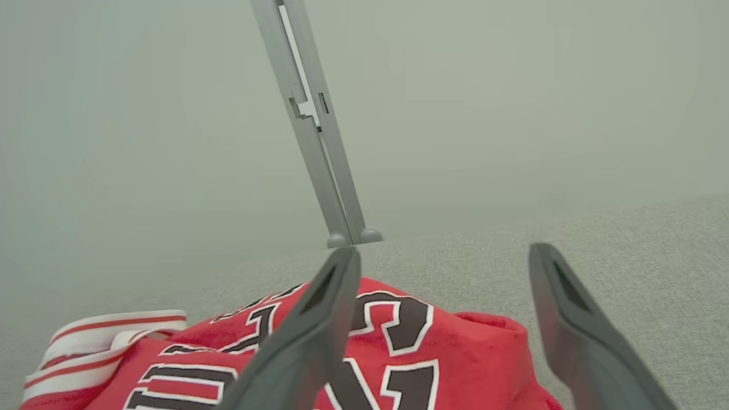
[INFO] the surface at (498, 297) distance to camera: 12.6 inches
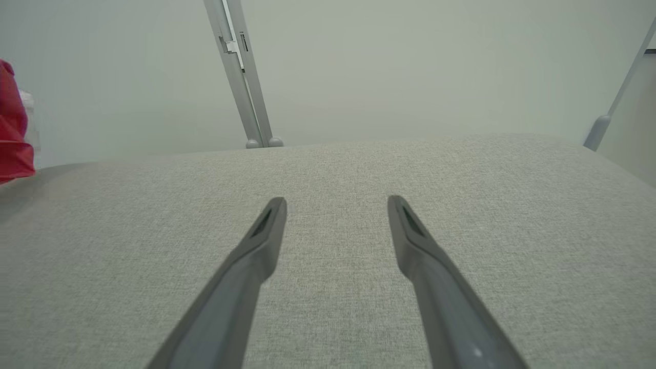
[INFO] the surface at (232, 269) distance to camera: 2.8 inches
